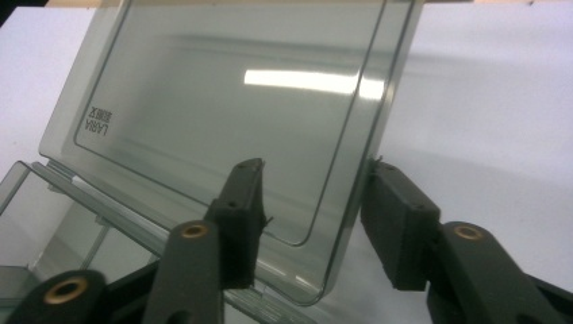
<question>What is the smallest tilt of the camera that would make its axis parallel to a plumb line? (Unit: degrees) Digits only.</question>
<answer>31</answer>
